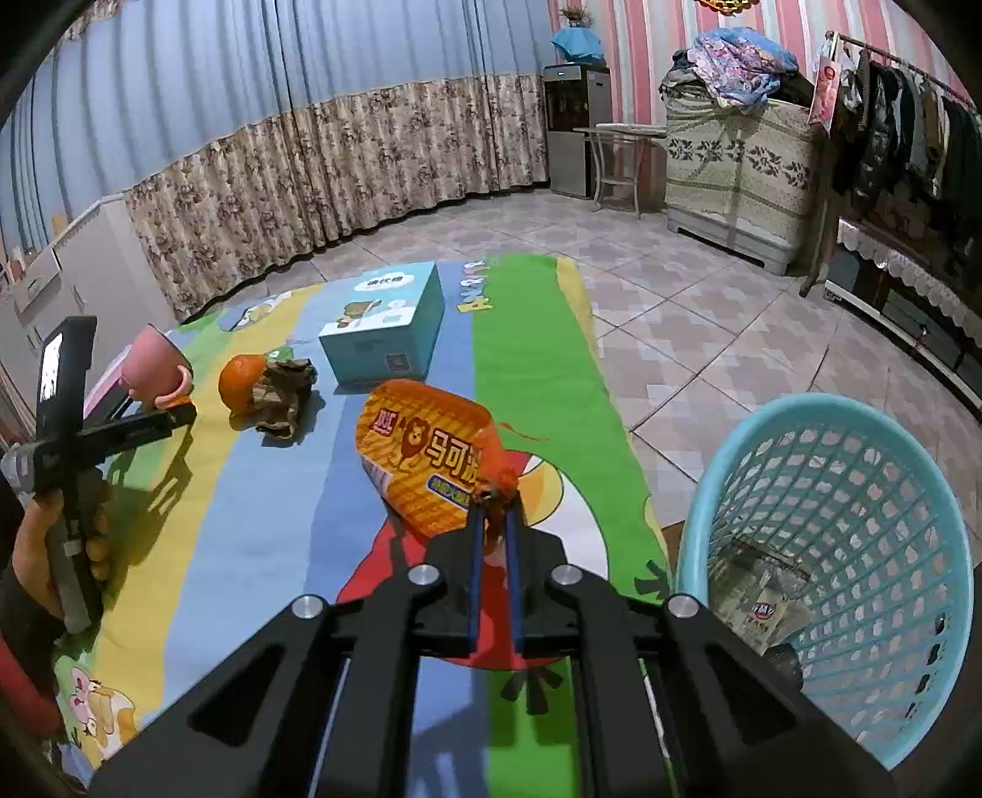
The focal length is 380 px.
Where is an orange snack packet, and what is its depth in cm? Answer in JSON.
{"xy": [414, 430], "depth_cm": 18.0}
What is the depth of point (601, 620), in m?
0.062
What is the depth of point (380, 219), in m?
2.233
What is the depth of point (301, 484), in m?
0.209
